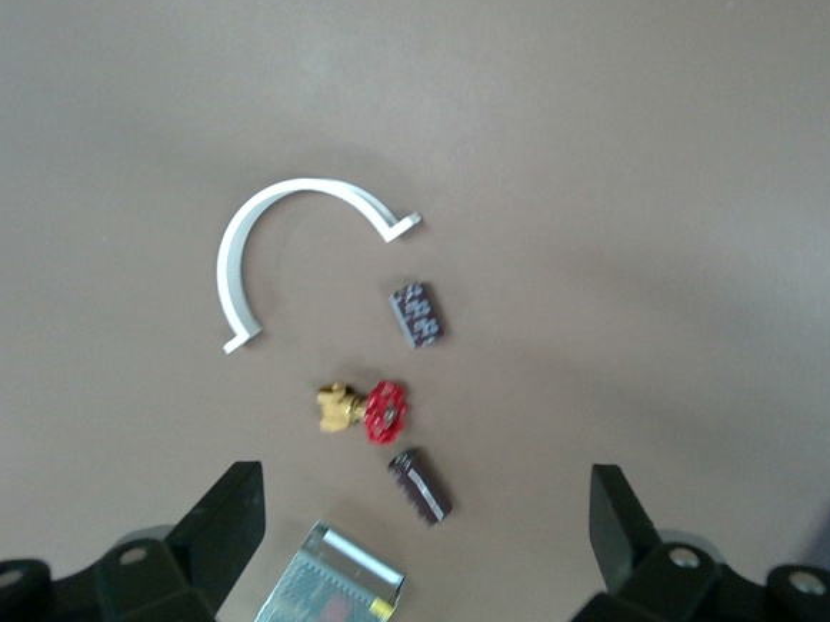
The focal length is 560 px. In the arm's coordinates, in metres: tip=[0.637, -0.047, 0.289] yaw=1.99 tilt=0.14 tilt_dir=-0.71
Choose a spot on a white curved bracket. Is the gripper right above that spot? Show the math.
White curved bracket: at (230, 285)
Going straight down, the gripper lands at: (495, 306)
Offset right in the image ~ -0.222 m
Offset up in the image ~ 0.021 m
Image right, in the arm's axes = (cos(yaw), sin(yaw)) = (cos(1.99), sin(1.99)) = (-0.407, 0.913)
Image up, in the arm's axes = (-sin(yaw), cos(yaw)) = (-0.913, -0.407)
Move = offset right * image right + offset up * image up = -0.222 * (-0.407, 0.913) + 0.021 * (-0.913, -0.407) = (0.071, -0.211) m
New position = tip + move = (0.637, -0.047) + (0.071, -0.211) = (0.708, -0.258) m
Length of the move = sqrt(0.071**2 + (-0.211)**2) = 0.223 m
Lined up (within 0.02 m)? 0.223 >= 0.02, so no
